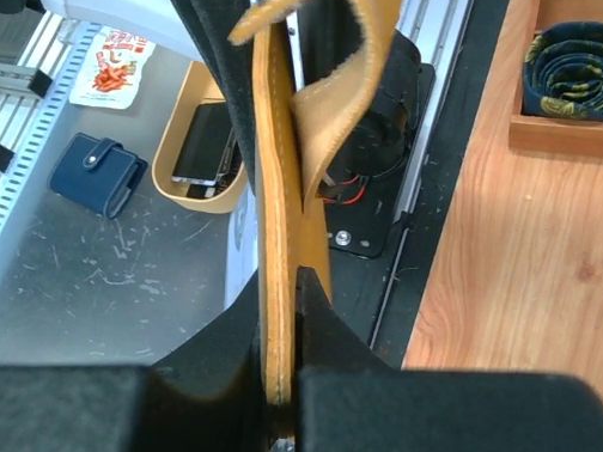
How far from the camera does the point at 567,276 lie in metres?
0.399

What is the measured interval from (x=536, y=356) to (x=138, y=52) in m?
0.550

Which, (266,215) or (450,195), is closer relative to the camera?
(266,215)

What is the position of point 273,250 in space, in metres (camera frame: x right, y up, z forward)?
(-0.005, -0.004, 0.090)

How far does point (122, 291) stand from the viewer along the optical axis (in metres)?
0.528

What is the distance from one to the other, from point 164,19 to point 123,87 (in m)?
0.326

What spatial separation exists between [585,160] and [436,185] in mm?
125

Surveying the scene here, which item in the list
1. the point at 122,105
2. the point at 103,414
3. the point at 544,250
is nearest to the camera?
the point at 103,414

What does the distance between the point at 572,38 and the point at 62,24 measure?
644mm

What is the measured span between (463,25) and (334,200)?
0.746 feet

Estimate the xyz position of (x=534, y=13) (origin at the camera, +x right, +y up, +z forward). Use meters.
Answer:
(0.198, 0.181, 0.427)

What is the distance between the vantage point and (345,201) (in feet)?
1.556

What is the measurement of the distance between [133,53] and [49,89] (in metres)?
0.132

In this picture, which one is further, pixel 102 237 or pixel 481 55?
pixel 102 237

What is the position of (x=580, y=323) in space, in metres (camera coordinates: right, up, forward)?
(0.211, -0.074, 0.385)

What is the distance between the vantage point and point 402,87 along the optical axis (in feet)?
1.190

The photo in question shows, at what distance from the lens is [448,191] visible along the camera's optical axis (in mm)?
466

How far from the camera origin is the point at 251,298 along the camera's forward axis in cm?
11.4

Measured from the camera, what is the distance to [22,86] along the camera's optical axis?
0.665 m

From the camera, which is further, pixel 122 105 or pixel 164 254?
pixel 122 105

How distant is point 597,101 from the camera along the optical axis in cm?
39.4

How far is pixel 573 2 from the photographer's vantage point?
465mm

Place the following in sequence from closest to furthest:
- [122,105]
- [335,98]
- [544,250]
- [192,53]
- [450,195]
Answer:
[335,98] → [192,53] → [544,250] → [450,195] → [122,105]
